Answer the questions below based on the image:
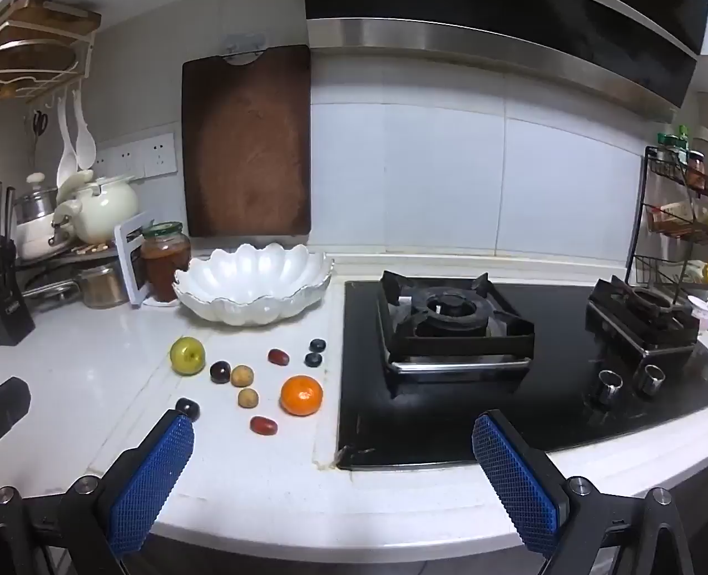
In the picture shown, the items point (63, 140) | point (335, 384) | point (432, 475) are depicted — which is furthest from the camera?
point (63, 140)

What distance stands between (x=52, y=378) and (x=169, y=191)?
18.30 inches

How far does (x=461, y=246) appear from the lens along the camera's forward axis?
2.354 feet

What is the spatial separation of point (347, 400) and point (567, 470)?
25.2 cm

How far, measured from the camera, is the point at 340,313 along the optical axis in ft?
1.85

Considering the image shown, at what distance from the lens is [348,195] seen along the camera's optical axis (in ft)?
2.21

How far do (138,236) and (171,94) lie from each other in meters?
0.32

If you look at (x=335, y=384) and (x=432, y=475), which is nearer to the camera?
(x=432, y=475)

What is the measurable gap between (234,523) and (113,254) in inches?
20.67

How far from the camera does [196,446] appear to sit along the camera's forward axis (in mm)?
290

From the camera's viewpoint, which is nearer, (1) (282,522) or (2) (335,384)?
(1) (282,522)

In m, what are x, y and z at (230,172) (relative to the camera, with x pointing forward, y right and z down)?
(0.621, -0.240, -0.232)

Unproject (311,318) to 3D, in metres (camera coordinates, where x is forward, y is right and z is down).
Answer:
(0.549, -0.068, 0.050)

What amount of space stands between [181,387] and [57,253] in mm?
473

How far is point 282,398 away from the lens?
0.34 m

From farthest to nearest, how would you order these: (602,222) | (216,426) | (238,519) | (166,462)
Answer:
(602,222)
(216,426)
(238,519)
(166,462)

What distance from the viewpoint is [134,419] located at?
0.31 meters

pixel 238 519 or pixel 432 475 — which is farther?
pixel 432 475

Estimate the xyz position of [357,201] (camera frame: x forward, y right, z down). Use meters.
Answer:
(0.681, 0.009, -0.174)

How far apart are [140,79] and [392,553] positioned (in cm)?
90.5

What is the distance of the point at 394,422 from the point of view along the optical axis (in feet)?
1.08

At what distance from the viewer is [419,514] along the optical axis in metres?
0.23

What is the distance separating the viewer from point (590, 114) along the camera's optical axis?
0.58 meters
